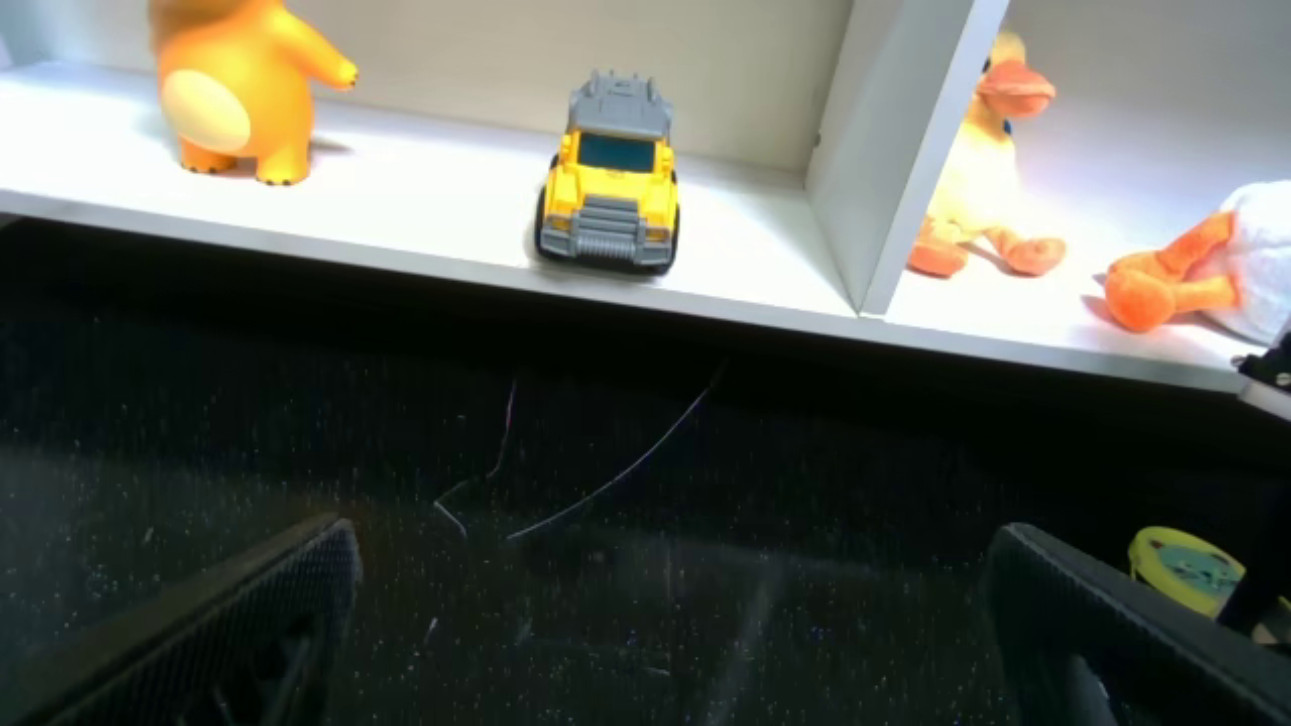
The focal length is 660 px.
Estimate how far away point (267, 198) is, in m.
0.315
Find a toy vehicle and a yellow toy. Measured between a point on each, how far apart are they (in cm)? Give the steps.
Toy vehicle: pixel (608, 220), depth ≈ 26.6 cm
Yellow toy: pixel (239, 51), depth ≈ 28.8 cm
Gap in the image plane ≈ 18.4 cm
Depth gap = 28.8 - 26.6 = 2.2 cm
Distance = sqrt(gap in the image plane^2 + depth gap^2) = sqrt(18.4^2 + 2.2^2) = 18.5 cm
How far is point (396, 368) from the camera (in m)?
0.371
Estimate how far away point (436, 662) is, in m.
0.234
